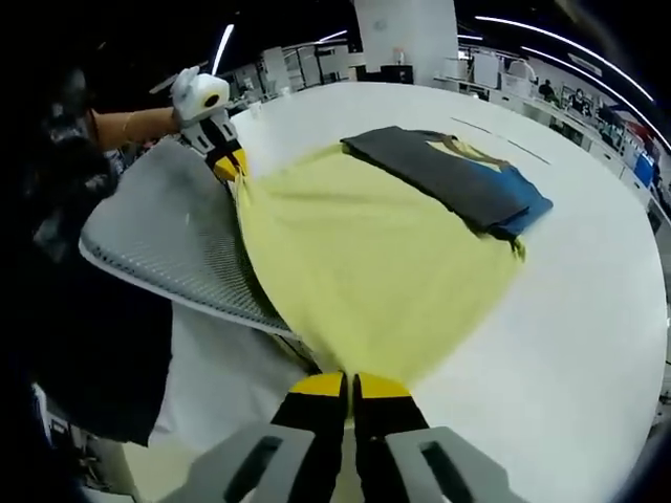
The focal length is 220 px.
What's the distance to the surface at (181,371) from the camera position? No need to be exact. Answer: 6 in.
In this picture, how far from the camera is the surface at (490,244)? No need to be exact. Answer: 7 in.
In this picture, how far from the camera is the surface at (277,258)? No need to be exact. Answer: 7 in.
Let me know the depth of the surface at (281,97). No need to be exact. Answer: 48 in.
